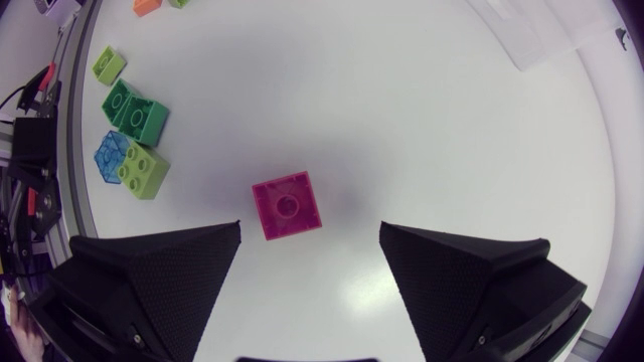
camera-to-magenta brick located at (287, 205) distance: 125 mm
sensor-to-point (121, 151) distance: 134 mm
point-to-point distance point (121, 151)–the magenta brick located at (287, 205): 142 mm
camera-to-point (246, 22) distance: 160 mm
camera range to point (405, 355): 130 mm
point (419, 333)–point (452, 102) distance: 162 mm
